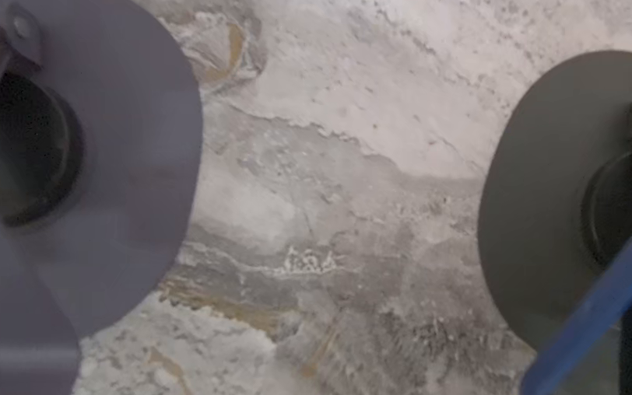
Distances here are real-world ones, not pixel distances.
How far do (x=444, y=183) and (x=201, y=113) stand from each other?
62 millimetres

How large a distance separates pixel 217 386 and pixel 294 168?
5.1cm

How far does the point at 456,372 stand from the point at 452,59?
0.07m

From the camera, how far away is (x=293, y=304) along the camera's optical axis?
13.1cm

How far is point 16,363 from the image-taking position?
0.329 feet

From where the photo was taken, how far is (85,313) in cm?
13.6

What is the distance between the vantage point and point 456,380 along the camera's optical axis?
0.12 m

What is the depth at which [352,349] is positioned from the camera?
0.13 m

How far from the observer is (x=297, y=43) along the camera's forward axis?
0.14 metres

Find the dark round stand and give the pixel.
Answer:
(551, 200)

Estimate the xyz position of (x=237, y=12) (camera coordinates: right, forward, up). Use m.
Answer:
(-0.018, 0.141, 0.044)

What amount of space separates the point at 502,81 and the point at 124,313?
107mm

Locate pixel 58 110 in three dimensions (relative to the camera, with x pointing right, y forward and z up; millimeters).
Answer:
(-57, 138, 19)

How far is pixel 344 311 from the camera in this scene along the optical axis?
130 millimetres

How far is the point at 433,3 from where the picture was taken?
137 mm

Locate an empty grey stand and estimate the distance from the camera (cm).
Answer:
(90,137), 14.1 cm
